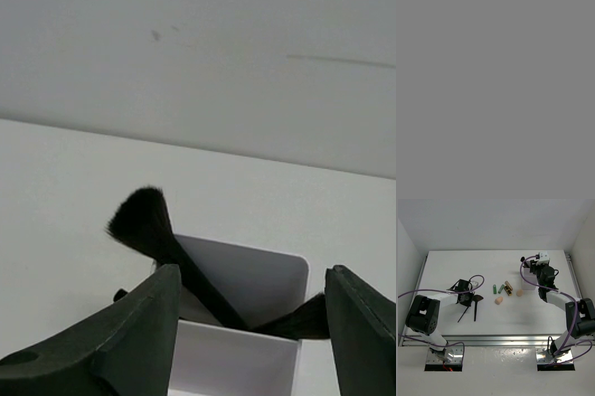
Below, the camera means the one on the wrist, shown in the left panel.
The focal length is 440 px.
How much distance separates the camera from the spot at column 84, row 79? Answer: 19.7 inches
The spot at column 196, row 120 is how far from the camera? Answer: 20.1 inches
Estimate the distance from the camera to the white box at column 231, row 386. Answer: 12.3 inches
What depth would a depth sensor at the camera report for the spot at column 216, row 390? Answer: 12.8 inches
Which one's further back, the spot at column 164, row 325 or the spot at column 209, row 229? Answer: the spot at column 209, row 229
